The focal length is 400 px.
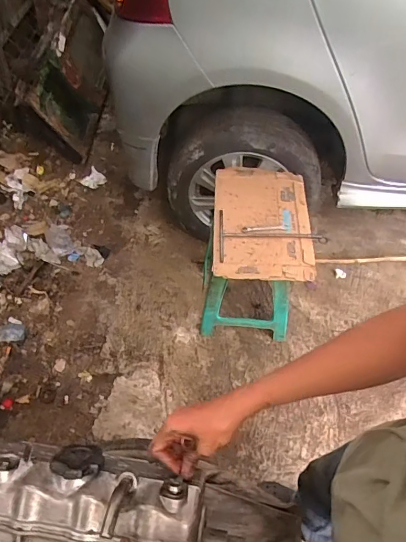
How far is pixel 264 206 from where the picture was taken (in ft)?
4.076

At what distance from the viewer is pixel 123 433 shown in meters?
1.295

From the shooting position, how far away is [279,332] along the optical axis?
1.473 metres

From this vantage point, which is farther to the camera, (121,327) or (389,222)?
(389,222)

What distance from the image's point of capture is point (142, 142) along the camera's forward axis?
4.427 feet

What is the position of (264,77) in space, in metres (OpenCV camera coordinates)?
(0.169, -0.534, 1.137)

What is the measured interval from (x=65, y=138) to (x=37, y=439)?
118.3cm

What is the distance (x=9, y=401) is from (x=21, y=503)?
0.967m

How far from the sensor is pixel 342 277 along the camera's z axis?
1.665m

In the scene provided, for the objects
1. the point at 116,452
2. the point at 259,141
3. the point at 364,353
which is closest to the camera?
the point at 364,353

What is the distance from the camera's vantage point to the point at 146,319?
1.528 m

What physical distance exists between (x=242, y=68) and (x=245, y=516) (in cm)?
108.8

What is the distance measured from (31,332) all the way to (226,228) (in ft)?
2.632

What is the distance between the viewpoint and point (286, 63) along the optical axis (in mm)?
1093

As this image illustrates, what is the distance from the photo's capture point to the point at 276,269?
1.128 meters

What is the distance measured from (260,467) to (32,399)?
77.4 centimetres

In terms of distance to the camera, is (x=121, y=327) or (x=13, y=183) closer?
(x=121, y=327)

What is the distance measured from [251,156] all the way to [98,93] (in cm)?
95.9

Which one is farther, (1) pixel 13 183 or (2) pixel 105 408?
(1) pixel 13 183

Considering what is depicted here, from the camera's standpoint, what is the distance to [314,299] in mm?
1600

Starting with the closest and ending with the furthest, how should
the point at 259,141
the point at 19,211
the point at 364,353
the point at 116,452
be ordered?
the point at 364,353 → the point at 116,452 → the point at 259,141 → the point at 19,211

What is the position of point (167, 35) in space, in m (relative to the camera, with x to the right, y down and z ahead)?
(-0.098, -0.654, 1.143)

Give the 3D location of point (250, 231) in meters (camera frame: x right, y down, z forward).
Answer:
(0.141, -0.116, 1.199)
